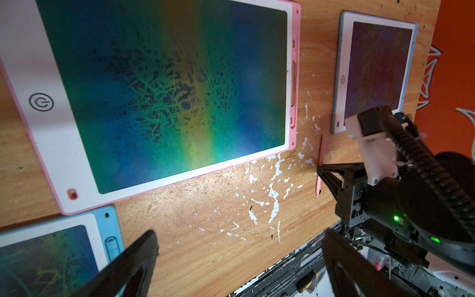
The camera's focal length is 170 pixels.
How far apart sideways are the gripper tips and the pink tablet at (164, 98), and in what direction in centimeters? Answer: 7.6 cm left or so.
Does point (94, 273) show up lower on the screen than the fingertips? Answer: Yes.
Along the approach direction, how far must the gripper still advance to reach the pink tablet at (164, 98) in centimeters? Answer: About 10.6 cm, forward only.
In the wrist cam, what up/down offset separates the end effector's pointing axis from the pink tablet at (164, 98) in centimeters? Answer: Roughly 5.2 cm up.
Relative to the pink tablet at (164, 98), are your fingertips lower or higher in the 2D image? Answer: The fingertips are lower in the 2D image.
